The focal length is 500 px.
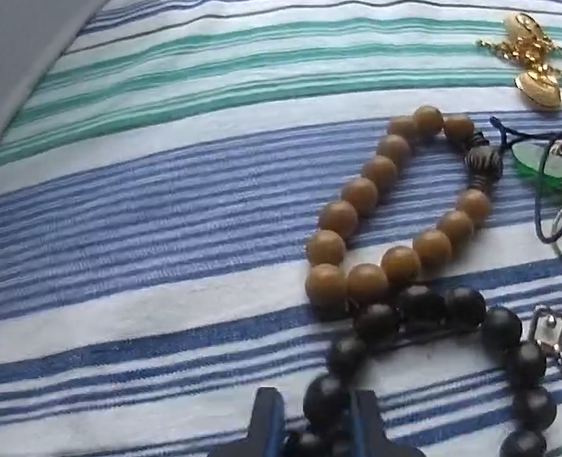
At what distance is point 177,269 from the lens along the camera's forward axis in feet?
0.463

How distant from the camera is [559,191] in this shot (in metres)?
0.156

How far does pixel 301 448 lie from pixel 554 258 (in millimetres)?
99

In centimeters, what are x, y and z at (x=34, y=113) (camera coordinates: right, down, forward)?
(-9.9, -4.8, 18.0)

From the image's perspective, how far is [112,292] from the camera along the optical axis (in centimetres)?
13.7

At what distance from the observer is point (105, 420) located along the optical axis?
0.118 m

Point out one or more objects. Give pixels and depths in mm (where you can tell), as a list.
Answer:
- striped bedspread (236, 14): 210 mm
- brown bead bracelet (380, 206)
- black bead bracelet (525, 376)
- green pendant (548, 166): 154 mm

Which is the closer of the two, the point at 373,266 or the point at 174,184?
the point at 373,266

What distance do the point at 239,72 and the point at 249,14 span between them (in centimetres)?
4.2

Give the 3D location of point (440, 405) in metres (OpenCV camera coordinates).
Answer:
(0.042, 0.046, 0.119)

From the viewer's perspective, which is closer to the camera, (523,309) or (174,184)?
(523,309)

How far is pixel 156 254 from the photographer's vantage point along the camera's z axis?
144 mm

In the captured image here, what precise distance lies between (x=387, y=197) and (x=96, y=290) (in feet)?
0.306

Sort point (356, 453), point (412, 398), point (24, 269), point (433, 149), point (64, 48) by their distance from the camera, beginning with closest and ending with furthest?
point (356, 453), point (412, 398), point (24, 269), point (433, 149), point (64, 48)

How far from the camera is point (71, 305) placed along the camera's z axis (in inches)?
5.33

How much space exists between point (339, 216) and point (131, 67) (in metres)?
0.112

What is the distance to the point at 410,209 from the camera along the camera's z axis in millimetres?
151

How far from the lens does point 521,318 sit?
131 millimetres
